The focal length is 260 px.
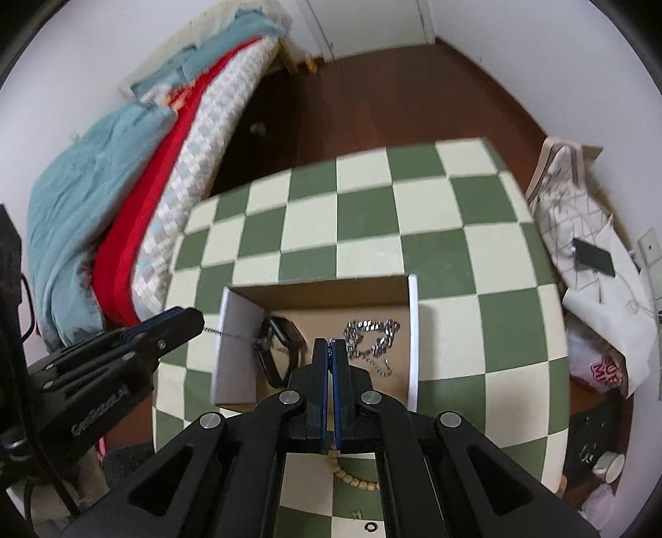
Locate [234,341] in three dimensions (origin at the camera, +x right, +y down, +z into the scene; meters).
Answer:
(-0.098, 0.062, 0.246)

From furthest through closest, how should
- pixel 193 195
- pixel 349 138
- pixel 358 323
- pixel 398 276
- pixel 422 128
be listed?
pixel 349 138
pixel 422 128
pixel 193 195
pixel 358 323
pixel 398 276

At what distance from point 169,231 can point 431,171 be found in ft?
1.685

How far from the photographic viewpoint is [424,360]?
22.8cm

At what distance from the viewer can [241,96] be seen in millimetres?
737

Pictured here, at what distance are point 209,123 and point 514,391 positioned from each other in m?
0.924

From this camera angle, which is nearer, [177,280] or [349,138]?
[177,280]

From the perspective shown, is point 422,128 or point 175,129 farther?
point 422,128

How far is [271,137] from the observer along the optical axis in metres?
1.233

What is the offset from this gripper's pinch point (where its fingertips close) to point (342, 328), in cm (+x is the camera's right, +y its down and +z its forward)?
(1.2, 1.4, 13.7)

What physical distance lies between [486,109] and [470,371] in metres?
1.310

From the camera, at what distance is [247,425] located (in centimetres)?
6.8

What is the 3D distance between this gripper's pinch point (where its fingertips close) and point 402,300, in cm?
13.4

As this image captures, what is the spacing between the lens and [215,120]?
0.629m

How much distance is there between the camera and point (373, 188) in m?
0.320

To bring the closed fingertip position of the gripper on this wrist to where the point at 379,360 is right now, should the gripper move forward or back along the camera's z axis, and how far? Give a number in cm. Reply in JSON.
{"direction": "forward", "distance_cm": 11.2}

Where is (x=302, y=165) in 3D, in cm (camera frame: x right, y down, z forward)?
(-12.1, -51.3, 104.8)

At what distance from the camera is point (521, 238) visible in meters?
0.232

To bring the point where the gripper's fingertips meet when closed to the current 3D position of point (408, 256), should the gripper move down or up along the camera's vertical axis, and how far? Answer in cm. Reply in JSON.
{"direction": "up", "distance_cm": 6.4}

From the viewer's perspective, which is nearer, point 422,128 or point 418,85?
point 422,128

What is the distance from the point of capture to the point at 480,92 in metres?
0.918

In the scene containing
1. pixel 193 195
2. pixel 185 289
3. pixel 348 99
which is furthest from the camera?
pixel 348 99

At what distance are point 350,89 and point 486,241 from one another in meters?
1.481

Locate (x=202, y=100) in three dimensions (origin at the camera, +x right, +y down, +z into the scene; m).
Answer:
(-0.476, -0.671, 0.683)

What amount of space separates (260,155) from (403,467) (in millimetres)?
1397

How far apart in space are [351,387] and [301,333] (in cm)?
19.7

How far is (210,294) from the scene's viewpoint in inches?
13.72
